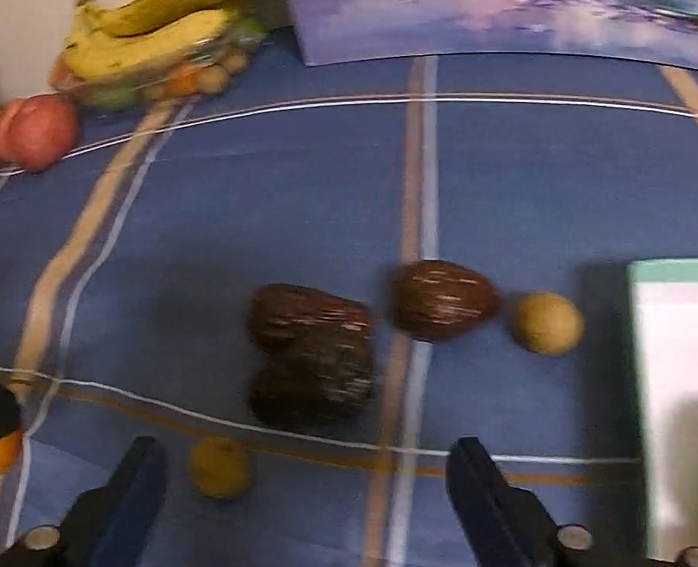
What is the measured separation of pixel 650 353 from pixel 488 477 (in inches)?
5.19

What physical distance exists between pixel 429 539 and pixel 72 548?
0.130 meters

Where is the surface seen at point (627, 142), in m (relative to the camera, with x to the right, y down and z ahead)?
(0.168, -0.086, 0.237)

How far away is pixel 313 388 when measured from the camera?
0.170 metres

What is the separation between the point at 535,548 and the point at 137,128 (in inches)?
16.05

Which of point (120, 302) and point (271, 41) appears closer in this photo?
point (120, 302)

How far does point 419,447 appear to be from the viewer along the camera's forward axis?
0.570ft

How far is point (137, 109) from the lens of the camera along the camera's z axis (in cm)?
39.0

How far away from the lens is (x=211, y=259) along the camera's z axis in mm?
250

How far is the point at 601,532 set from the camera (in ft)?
0.454

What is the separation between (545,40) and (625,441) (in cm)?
28.9

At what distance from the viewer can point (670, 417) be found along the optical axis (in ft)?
0.503

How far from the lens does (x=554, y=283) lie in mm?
200

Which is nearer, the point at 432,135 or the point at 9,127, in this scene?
the point at 432,135

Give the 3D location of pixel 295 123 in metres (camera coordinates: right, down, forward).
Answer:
(-0.034, -0.109, 0.306)

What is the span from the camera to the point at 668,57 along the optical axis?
27.9 centimetres

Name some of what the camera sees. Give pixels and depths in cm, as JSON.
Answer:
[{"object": "small yellow-brown fruit", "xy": [220, 467], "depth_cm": 16.8}, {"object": "round tan fruit", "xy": [548, 322], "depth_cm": 17.3}]

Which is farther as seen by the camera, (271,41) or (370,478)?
(271,41)
